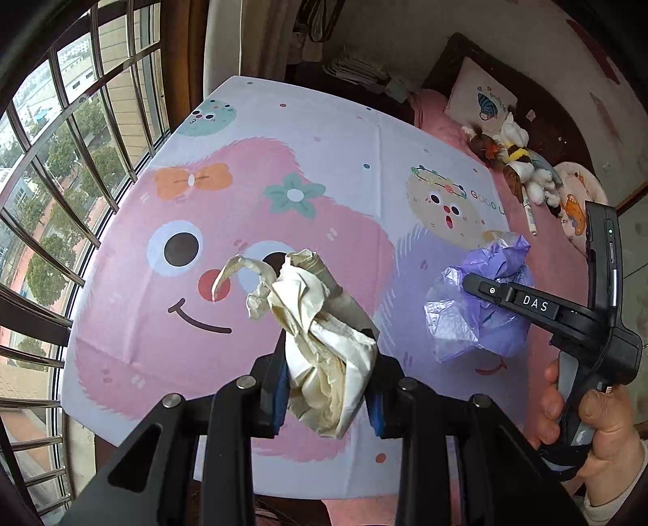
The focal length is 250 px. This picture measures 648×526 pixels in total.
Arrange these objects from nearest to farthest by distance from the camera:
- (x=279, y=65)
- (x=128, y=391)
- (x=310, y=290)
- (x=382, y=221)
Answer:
(x=310, y=290) → (x=128, y=391) → (x=382, y=221) → (x=279, y=65)

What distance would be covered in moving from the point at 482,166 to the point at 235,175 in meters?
0.581

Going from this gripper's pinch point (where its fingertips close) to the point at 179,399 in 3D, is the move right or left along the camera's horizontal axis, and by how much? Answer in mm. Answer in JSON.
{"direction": "left", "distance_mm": 47}

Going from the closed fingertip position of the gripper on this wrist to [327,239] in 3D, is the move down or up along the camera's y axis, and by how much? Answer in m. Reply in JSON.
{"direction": "up", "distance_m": 0.075}

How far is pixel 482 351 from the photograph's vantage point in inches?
11.33

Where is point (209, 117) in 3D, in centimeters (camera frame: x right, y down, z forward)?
(-18.8, -26.0, 32.1)

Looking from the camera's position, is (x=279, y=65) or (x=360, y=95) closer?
(x=279, y=65)

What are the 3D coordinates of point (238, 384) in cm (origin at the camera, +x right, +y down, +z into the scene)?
(-2.8, 3.7, 7.5)

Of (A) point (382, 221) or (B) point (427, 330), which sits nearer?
(B) point (427, 330)

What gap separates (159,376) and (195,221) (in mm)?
171

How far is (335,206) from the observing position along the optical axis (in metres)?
0.308

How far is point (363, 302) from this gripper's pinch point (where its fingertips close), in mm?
146

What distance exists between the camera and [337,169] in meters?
0.336

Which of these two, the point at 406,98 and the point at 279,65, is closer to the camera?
the point at 279,65

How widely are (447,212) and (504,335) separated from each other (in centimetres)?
25.5

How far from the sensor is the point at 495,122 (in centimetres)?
81.6

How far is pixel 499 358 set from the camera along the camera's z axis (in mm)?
291

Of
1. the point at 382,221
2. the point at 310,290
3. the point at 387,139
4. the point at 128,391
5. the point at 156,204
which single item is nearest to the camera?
the point at 310,290

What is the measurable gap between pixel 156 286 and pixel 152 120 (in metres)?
0.721

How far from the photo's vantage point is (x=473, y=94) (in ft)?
2.496

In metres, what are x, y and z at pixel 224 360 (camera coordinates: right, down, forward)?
(-0.092, 0.081, 0.210)

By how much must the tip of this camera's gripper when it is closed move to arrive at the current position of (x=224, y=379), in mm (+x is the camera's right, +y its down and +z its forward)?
(-90, 62, 73)

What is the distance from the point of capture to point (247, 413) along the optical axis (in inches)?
2.58

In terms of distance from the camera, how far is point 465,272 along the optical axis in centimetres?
21.3

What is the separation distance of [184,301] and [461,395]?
0.342 metres

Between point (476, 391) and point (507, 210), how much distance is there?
0.756 metres

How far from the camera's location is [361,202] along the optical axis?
0.322 m
